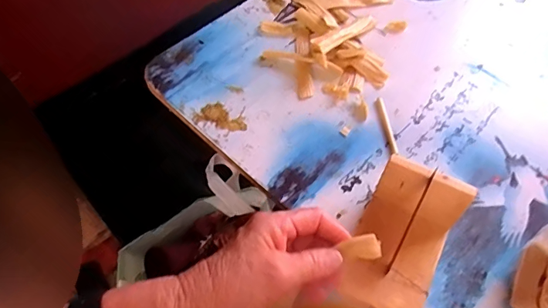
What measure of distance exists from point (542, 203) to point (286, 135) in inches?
10.24

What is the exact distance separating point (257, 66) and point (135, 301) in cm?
31.1

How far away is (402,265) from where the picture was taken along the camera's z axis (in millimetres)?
380

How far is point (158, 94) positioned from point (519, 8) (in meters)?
0.478

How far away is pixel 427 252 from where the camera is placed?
0.384m

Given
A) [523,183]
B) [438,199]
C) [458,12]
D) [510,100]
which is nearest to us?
[438,199]

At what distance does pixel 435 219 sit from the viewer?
0.376 m

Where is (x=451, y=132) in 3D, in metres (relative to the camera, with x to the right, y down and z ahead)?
(0.191, -0.024, 0.473)

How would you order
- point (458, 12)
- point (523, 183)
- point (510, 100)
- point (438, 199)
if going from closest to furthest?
point (438, 199) → point (523, 183) → point (510, 100) → point (458, 12)

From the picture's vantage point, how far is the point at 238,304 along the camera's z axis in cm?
29.3

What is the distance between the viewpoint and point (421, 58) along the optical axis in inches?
20.77

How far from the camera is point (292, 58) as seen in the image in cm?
51.8

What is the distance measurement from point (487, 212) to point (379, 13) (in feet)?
0.937

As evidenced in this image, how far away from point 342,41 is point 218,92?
159mm

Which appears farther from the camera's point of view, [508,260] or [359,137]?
[359,137]

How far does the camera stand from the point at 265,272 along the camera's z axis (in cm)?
29.5

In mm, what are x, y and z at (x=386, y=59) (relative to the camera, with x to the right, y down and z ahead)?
(133, -112, 522)

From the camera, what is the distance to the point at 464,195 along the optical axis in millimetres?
361

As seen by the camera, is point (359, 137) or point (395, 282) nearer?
point (395, 282)

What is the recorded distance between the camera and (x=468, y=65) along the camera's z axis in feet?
1.722

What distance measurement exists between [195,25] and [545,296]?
0.451 metres

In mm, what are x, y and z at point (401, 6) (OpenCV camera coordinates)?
(166, -192, 574)

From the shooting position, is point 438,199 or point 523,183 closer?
point 438,199
